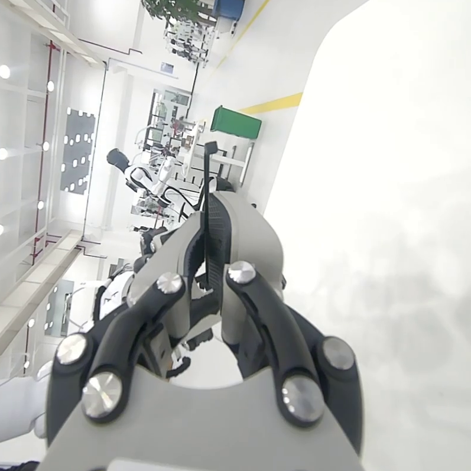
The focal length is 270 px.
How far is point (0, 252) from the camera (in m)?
5.26
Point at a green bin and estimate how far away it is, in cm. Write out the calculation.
Pixel: (227, 122)
Endpoints: (213, 117), (259, 127)
Apparent size = √((259 - 213)² + (127 - 117)²) = 47 px
Actual size ≈ 47.1 cm
Depth = focal length × actual size / apparent size = 270 × 47.1 / 47 = 270.6 cm
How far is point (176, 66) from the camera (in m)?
6.10
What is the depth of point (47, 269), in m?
5.90
